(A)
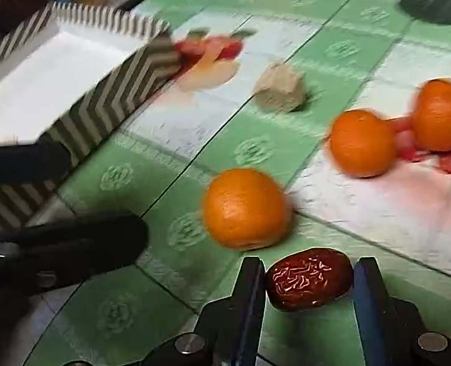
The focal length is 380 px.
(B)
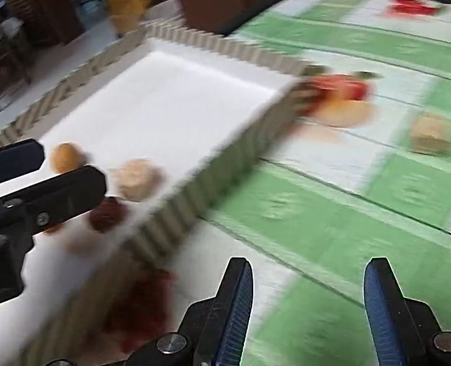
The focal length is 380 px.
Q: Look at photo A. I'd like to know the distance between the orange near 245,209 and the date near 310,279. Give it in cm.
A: 3.8 centimeters
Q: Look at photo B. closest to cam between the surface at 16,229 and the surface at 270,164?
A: the surface at 16,229
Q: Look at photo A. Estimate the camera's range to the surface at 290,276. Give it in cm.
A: 11.6 centimeters
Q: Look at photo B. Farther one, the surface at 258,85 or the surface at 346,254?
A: the surface at 258,85
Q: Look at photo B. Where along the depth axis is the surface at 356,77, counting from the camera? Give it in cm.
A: 29.9 centimeters
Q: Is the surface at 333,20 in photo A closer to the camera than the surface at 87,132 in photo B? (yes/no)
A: yes
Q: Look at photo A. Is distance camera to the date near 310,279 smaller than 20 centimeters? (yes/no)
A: yes
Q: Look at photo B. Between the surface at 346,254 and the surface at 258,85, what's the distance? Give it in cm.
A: 17.6 centimeters
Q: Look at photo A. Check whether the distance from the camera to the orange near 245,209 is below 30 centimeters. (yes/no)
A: yes
